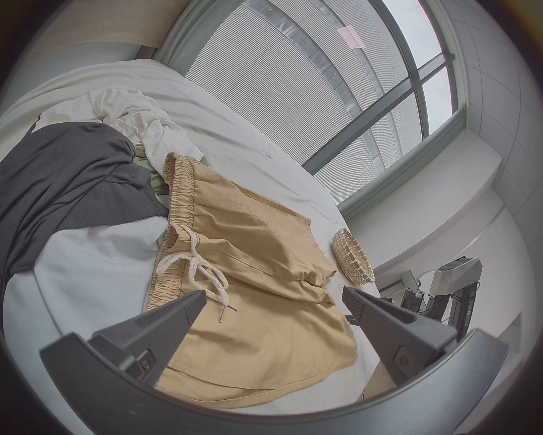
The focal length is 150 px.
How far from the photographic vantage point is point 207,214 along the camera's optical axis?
183 mm

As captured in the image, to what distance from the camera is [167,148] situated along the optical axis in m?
0.210

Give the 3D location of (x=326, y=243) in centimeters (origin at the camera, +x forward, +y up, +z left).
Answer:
(56.9, -10.7, -23.1)

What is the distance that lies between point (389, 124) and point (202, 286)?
1.892 meters

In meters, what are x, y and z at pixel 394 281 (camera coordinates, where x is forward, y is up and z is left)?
(1.669, -0.960, -1.858)

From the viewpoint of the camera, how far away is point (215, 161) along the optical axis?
35.2 cm

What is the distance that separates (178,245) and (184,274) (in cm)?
3.9

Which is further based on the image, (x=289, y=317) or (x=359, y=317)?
(x=289, y=317)

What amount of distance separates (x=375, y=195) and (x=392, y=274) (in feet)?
4.089

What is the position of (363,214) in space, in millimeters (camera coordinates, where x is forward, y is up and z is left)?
(1821, 39, -1295)

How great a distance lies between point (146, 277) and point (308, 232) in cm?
45.8

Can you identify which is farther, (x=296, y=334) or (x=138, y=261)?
(x=296, y=334)

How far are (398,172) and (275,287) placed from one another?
2.054m

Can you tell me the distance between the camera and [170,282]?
13.8 centimetres

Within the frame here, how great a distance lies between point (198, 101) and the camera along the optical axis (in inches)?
19.99

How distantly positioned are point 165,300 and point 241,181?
1.067 ft

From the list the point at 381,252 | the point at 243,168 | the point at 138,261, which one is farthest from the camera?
the point at 381,252

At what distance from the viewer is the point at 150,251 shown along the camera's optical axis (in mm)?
134

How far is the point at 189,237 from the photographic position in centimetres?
15.4

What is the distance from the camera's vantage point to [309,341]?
22.7 cm

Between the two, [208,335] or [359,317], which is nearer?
[359,317]

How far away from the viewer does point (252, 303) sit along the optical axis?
0.205 meters

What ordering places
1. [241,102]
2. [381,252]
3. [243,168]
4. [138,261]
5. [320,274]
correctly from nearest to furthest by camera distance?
[138,261], [320,274], [243,168], [241,102], [381,252]
